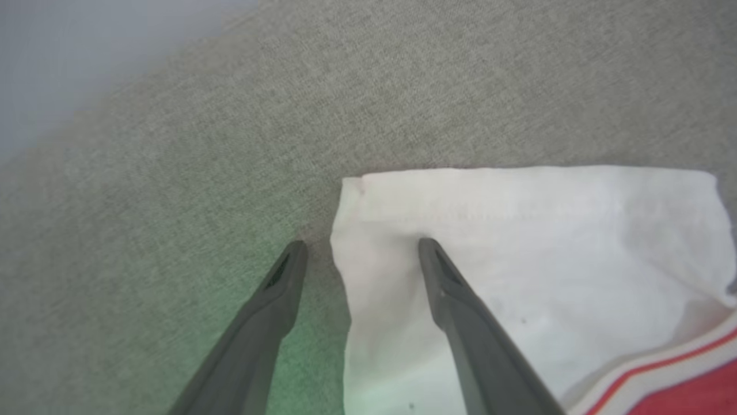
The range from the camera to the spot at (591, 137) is 12.2 cm.
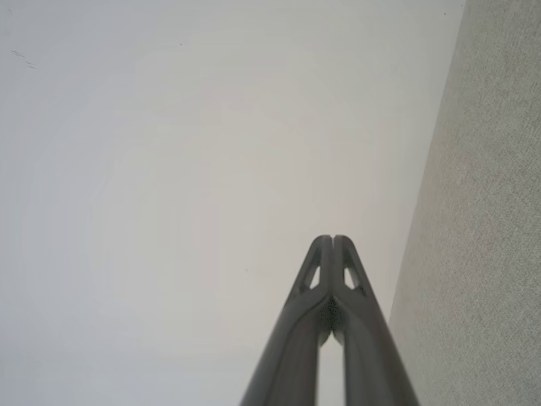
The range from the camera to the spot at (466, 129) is 26.3 cm.
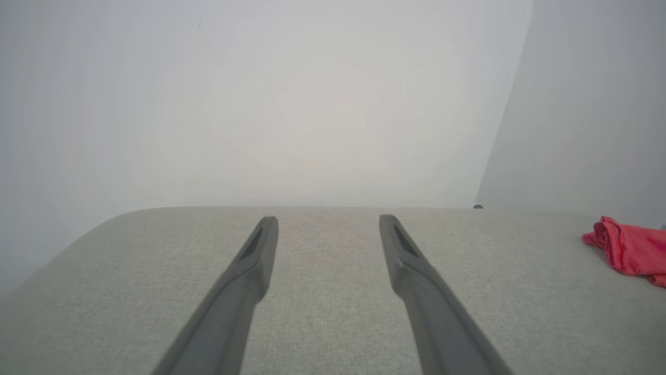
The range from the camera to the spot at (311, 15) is 55.4 cm.
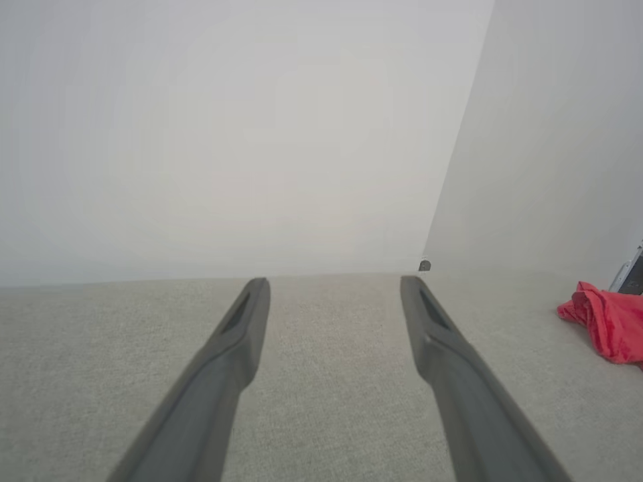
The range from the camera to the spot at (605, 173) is 84.0 cm.
